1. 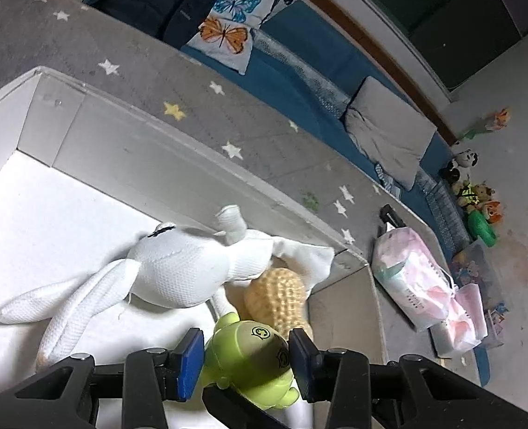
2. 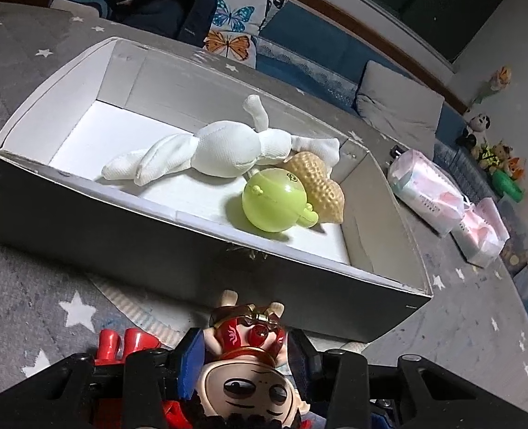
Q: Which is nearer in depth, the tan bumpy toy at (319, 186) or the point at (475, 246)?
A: the tan bumpy toy at (319, 186)
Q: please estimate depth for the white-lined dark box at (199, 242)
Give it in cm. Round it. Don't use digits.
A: sixteen centimetres
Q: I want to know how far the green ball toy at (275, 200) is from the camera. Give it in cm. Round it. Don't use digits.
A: twenty-five centimetres
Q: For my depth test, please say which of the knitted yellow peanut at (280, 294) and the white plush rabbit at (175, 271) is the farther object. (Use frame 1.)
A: the knitted yellow peanut
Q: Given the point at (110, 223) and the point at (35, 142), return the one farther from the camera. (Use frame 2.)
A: the point at (35, 142)
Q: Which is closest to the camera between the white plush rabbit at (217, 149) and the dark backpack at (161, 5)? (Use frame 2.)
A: the white plush rabbit
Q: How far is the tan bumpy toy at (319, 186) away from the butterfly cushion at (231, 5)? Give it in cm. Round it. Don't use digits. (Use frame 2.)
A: one hundred forty-two centimetres
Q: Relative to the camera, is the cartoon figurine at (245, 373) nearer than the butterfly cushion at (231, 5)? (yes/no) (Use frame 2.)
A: yes
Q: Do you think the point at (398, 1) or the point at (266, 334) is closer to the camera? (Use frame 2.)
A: the point at (266, 334)
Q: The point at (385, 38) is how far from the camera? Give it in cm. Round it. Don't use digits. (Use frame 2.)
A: two hundred twenty-four centimetres
